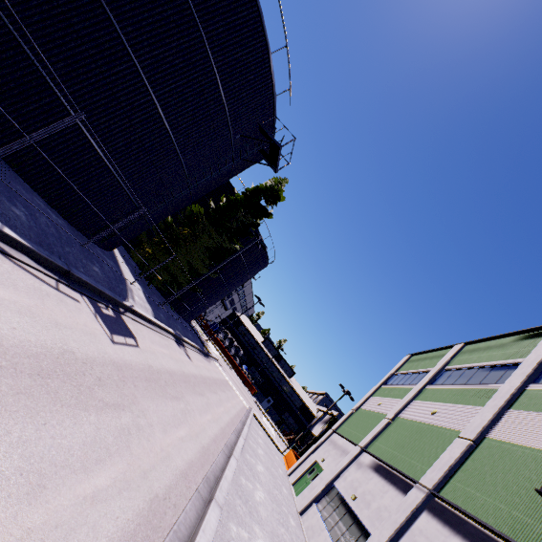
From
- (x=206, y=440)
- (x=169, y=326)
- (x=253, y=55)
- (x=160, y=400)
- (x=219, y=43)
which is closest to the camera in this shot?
(x=160, y=400)

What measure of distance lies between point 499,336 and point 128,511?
65.9ft

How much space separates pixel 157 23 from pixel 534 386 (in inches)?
808

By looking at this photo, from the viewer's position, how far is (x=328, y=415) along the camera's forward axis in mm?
65185

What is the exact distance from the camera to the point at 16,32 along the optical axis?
1045 cm

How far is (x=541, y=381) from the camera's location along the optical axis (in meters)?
11.8

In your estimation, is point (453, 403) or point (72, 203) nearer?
point (72, 203)

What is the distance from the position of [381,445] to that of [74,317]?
55.5 ft

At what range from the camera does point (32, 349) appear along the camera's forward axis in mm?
5426

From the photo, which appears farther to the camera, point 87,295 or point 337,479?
point 337,479

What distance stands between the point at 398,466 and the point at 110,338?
13742 mm

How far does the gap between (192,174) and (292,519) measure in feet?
60.9

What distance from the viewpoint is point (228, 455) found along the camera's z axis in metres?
12.3

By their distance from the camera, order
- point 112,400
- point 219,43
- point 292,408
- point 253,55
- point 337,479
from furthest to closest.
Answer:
point 292,408 → point 337,479 → point 253,55 → point 219,43 → point 112,400

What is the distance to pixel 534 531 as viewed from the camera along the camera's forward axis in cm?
716

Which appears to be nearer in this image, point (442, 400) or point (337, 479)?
point (442, 400)

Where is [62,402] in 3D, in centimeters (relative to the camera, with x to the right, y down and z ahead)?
(-342, 218, 515)

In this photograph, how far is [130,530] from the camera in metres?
4.53

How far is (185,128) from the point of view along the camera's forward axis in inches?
582

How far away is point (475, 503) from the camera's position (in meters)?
9.12

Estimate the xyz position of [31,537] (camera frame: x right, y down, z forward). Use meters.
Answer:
(-2.43, 2.71, 3.18)

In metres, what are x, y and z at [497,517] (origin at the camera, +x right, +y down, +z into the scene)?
(6.26, 6.81, 8.19)

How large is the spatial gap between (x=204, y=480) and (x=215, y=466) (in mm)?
1771
